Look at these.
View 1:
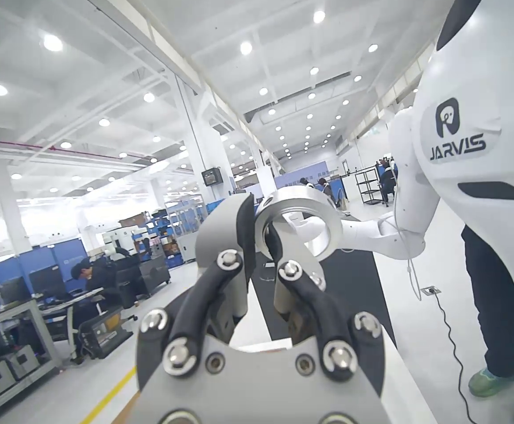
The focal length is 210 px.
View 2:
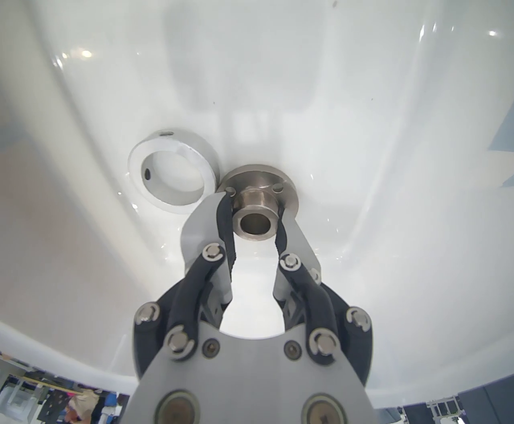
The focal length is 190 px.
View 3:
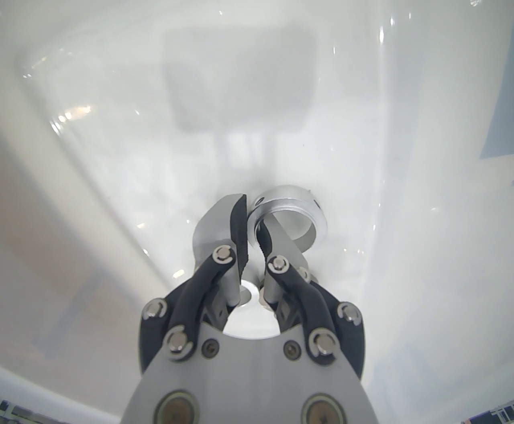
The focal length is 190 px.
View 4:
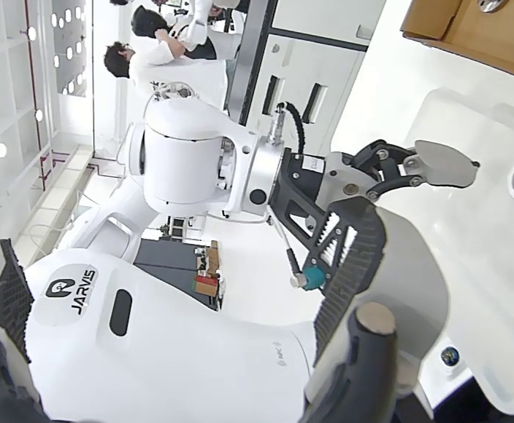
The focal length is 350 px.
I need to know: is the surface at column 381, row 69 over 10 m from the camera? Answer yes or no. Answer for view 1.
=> no
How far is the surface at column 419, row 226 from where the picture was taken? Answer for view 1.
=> 0.5 m
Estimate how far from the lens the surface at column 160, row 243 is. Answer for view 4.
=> 4.8 m
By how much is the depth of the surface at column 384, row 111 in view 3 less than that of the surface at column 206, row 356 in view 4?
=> 0.3 m
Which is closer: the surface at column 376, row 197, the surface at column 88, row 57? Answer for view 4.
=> the surface at column 376, row 197
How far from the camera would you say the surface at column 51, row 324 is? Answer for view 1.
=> 2.4 m
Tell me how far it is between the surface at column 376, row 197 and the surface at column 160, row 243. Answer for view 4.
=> 4.8 m
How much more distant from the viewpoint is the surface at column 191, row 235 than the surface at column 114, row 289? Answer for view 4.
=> 4.8 m
